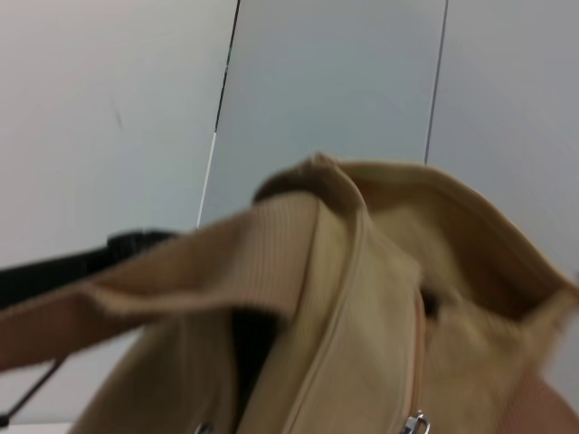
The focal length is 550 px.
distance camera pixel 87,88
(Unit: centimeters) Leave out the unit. 74.8
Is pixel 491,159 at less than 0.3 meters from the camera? no
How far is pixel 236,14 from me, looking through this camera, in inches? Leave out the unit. 37.3
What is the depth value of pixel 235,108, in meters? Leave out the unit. 0.889
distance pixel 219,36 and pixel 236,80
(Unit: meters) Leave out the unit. 0.080
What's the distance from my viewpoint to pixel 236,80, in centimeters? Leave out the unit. 90.7
